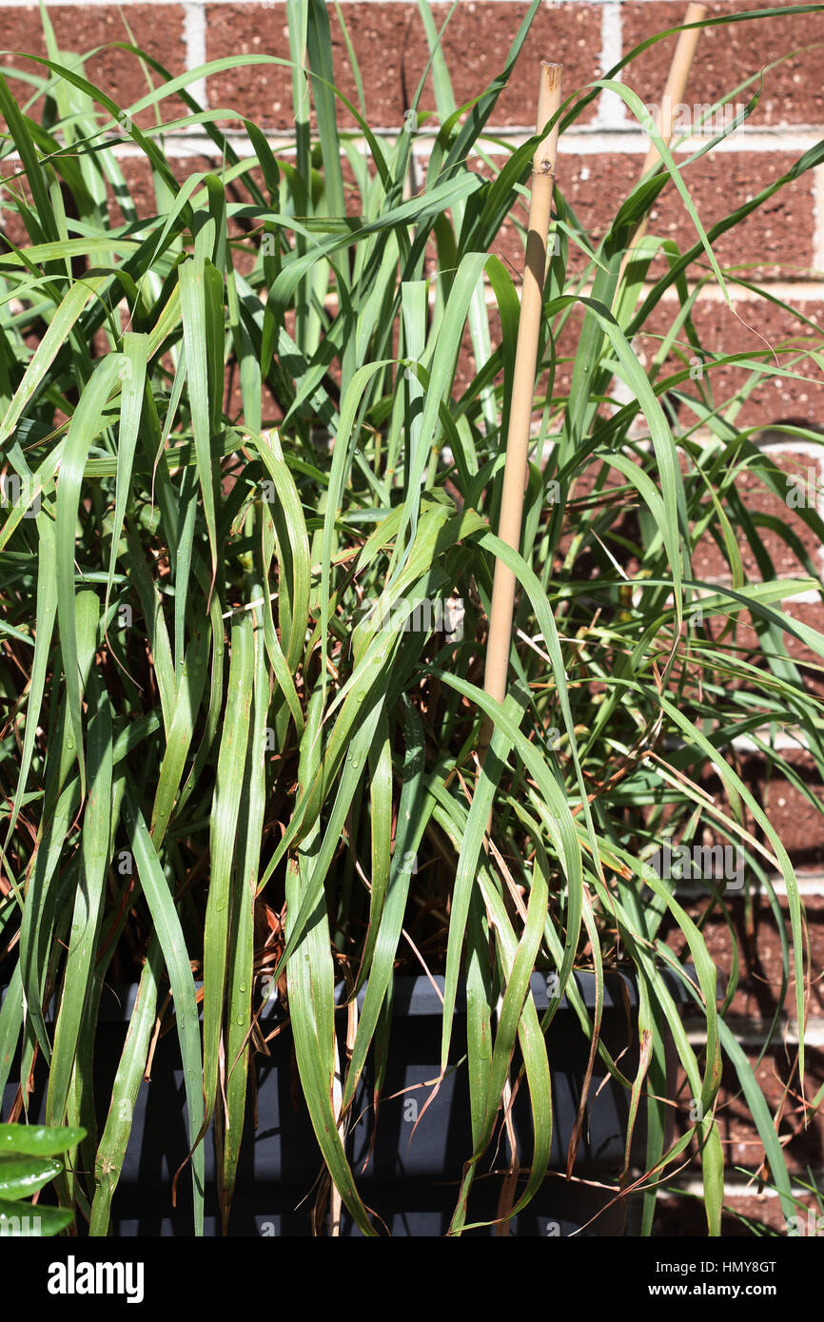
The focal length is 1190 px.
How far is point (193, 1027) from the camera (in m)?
0.565
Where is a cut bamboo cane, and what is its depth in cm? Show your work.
Pixel: (521, 387)
Edges: (484, 752), (553, 65)
Span in the image = √((553 − 484)² + (752 − 65)²) = 690 px
True span ≈ 35.0 cm
Depth = focal length × true span ÷ span in the image = 1190 × 35.0 ÷ 690 = 60.4 cm
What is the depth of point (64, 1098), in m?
0.562
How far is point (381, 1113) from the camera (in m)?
0.618
